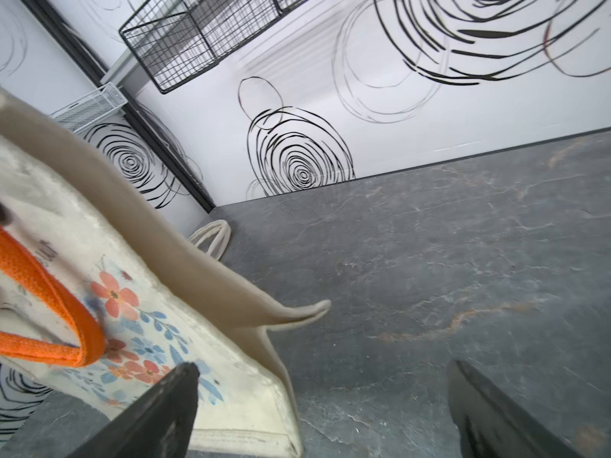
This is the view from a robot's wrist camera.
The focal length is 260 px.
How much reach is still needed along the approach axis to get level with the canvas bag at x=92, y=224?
The canvas bag at x=92, y=224: 6.4 centimeters.
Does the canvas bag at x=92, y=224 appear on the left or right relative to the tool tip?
Hmm, left.
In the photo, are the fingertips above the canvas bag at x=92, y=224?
No.
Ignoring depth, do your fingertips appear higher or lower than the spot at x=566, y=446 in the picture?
In the picture, the fingertips appear higher than the spot at x=566, y=446.
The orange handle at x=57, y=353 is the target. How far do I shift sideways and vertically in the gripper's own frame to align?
It's 22.4 centimeters to the left and 9.5 centimeters down.
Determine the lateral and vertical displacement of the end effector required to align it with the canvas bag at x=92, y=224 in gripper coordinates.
The in-plane displacement from the gripper axis to the canvas bag at x=92, y=224 amounts to 12.9 centimeters to the left and 2.6 centimeters up.
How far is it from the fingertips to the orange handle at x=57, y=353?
That's about 25.7 centimeters.
